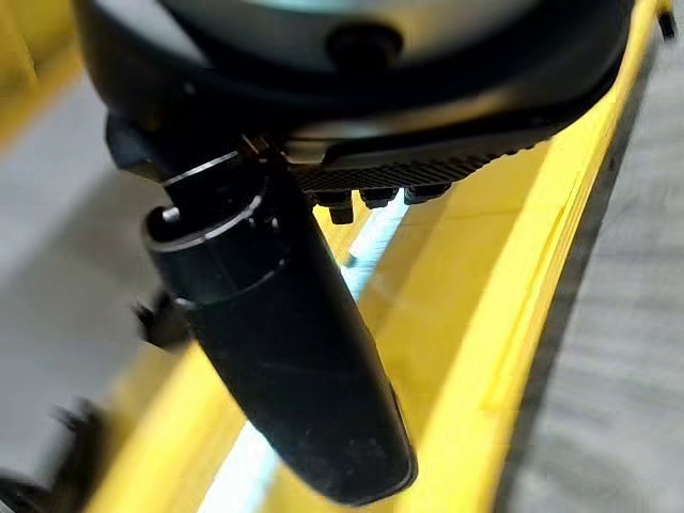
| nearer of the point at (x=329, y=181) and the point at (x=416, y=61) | point at (x=416, y=61) |
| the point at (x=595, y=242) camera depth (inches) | 26 |
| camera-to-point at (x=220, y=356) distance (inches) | 2 |
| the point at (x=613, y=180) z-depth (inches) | 28 |
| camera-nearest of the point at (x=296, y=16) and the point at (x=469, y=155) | point at (x=296, y=16) |
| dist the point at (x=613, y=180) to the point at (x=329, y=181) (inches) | 35 |
